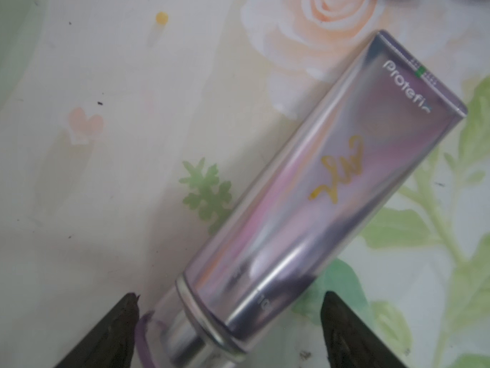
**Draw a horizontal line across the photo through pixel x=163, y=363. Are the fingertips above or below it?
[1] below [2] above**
[2] above

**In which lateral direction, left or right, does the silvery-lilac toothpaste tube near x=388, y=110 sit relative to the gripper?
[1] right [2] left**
[1] right

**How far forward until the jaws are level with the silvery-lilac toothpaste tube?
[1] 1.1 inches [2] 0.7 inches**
[1] 1.1 inches

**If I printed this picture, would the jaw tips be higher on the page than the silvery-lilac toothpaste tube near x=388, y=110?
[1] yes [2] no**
[2] no

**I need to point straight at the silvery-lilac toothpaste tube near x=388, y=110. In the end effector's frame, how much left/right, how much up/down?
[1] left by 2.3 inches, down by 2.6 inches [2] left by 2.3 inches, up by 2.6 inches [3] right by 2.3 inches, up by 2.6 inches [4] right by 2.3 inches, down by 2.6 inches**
[3] right by 2.3 inches, up by 2.6 inches

